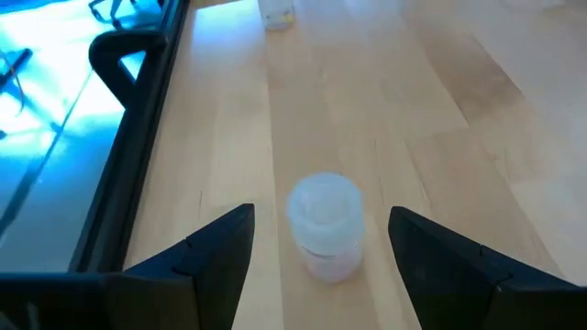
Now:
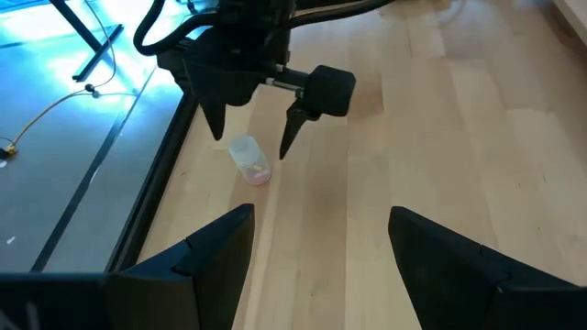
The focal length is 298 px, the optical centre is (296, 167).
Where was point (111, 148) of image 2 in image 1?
[27, 198]
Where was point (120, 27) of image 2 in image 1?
[28, 52]
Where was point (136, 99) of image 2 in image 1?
[56, 135]
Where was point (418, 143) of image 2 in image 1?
out of view
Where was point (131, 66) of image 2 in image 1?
[46, 96]
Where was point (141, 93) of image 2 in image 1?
[63, 127]
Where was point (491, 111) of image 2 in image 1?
out of view
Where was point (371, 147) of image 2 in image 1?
[540, 160]
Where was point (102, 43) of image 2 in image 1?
[3, 73]
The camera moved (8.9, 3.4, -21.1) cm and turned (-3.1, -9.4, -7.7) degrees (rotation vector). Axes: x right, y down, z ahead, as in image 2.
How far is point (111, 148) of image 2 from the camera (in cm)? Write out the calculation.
In image 1: (27, 198)
Lens distortion: small
With the camera's turn undone = (27, 198) rotated by (3.1, 9.4, 7.7) degrees = (105, 150)
Shift in x = 105 − 111 = -6 px, too small to triangulate
Depth by eye ≈ 185.5 cm
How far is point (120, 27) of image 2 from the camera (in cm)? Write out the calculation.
In image 1: (28, 52)
Lens distortion: small
With the camera's turn undone = (28, 52) rotated by (3.1, 9.4, 7.7) degrees = (117, 19)
Shift in y = 19 − 27 = -8 px, too small to triangulate
Depth by eye ≈ 281.1 cm
